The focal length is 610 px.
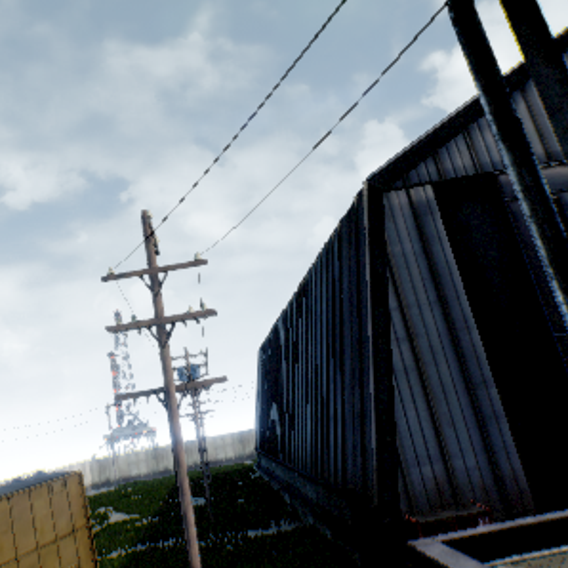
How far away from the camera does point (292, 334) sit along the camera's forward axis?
125 feet

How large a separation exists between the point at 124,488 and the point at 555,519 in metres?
71.4

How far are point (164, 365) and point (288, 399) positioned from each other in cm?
2647

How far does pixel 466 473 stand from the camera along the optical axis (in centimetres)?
1917

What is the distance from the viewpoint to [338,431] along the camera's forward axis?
24034 mm

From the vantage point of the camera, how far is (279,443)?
1714 inches

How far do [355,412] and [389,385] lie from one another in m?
2.41

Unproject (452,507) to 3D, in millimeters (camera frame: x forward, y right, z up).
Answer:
(18313, 4333, -5838)

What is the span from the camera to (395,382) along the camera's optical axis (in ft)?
63.8

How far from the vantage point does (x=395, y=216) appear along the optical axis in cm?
2063

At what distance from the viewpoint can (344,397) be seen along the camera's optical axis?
23172 mm

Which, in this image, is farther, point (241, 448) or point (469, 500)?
point (241, 448)

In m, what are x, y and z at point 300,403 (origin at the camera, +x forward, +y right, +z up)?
(34.19, 0.54, -6.07)

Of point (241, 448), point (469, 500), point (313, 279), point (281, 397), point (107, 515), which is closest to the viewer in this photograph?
point (469, 500)

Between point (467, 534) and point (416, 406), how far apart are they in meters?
14.3

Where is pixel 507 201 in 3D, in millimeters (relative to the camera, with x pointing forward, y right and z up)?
(21031, 7195, 2894)

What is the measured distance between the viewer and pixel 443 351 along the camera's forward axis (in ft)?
65.1

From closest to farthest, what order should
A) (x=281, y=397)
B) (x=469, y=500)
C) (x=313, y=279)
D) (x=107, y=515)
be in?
(x=469, y=500) < (x=313, y=279) < (x=281, y=397) < (x=107, y=515)

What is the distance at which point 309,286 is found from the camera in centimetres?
3139

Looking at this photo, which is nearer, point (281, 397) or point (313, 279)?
point (313, 279)

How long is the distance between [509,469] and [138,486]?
5498 cm

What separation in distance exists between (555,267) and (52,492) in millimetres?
20356
